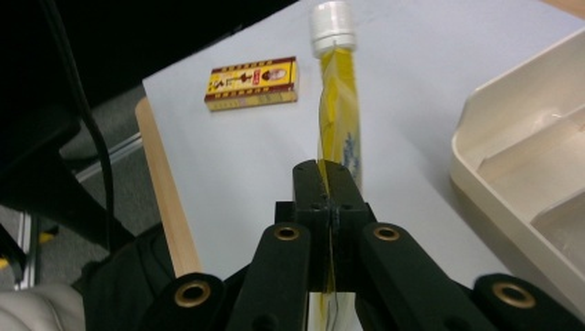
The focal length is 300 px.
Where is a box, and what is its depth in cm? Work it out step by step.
Position in the image: (253, 83)
Edge pixels: (206, 91), (296, 78)
Size in the image = sqrt((296 - 206)^2 + (91 - 78)^2) = 91 px
Actual size: about 12.2 cm
Distance = focal length * actual size / size in the image = 300 * 12.2 / 91 = 40.2 cm
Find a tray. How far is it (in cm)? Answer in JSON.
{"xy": [530, 171], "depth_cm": 26.3}
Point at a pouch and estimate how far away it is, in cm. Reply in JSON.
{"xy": [335, 117], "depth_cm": 12.1}
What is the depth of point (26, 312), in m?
0.33
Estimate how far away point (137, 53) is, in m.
1.31
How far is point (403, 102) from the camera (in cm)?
33.8
